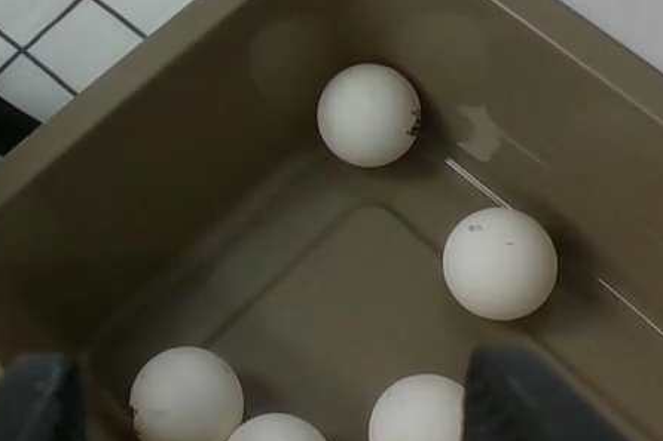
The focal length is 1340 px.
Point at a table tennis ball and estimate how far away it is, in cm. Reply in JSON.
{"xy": [185, 392], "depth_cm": 45.7}
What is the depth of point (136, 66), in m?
0.470
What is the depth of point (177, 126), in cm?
48.8
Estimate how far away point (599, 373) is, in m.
0.484
